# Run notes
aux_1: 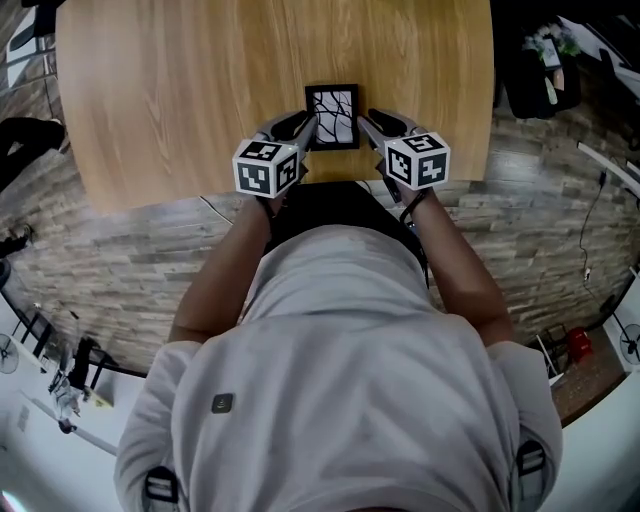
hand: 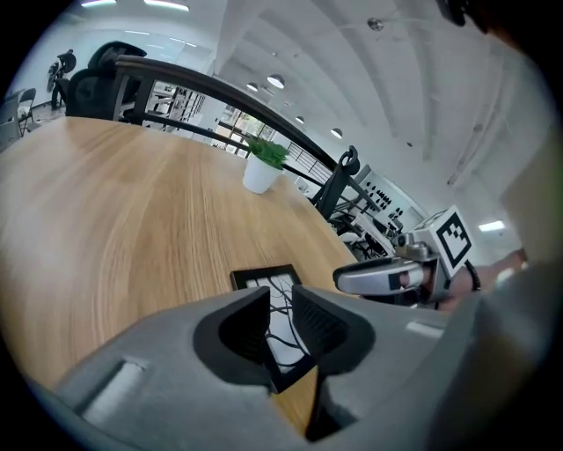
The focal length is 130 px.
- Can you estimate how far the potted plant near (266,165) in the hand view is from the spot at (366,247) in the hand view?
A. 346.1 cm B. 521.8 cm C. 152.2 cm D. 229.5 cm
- A
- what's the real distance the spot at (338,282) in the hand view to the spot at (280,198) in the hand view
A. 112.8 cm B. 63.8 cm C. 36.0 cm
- C
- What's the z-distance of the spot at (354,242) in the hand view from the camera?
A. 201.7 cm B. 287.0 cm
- B
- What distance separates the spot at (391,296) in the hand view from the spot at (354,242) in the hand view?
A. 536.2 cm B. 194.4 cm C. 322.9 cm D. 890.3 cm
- C
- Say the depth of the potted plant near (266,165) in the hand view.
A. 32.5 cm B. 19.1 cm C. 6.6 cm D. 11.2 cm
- A
